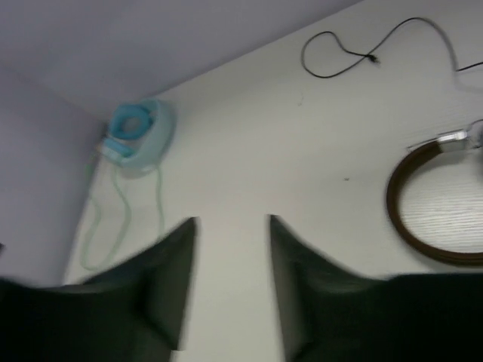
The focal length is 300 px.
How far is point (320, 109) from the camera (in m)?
0.499
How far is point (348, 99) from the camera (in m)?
0.476
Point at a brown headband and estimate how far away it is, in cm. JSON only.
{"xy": [453, 141], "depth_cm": 36.0}
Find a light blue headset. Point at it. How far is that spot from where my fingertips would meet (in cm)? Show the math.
Where the fingertips would meet: at (232, 221), depth: about 14.9 cm
Light blue headset: at (138, 154), depth: about 66.3 cm
Forward = object depth - fingertip depth = 66.3 - 14.9 = 51.4 cm
Right of the fingertips: about -22.8 cm
Down from the fingertips: about -8.2 cm
Straight-line distance = sqrt(forward^2 + right^2 + down^2) = sqrt(51.4^2 + (-22.8)^2 + (-8.2)^2) = 56.8 cm
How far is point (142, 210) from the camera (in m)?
0.678
